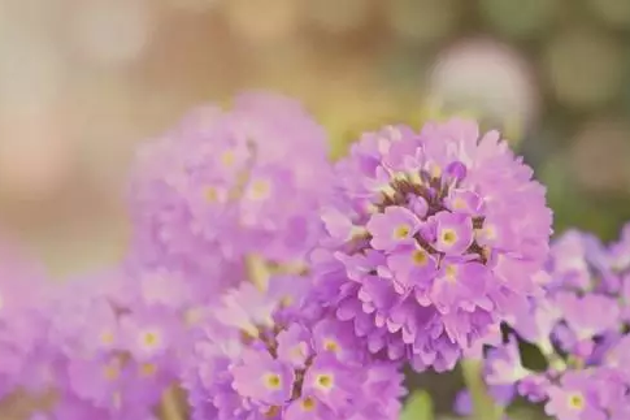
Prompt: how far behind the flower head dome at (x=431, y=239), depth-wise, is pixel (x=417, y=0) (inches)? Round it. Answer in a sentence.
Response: Behind the flower head dome at (x=431, y=239), at a greater camera distance, sits pixel (x=417, y=0), by 8 inches.

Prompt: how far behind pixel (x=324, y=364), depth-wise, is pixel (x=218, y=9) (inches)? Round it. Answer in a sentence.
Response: Behind pixel (x=324, y=364), at a greater camera distance, sits pixel (x=218, y=9), by 6 inches.

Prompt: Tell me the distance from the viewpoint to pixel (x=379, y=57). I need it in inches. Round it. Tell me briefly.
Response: Measured from the camera, pixel (x=379, y=57) is 26 inches away.

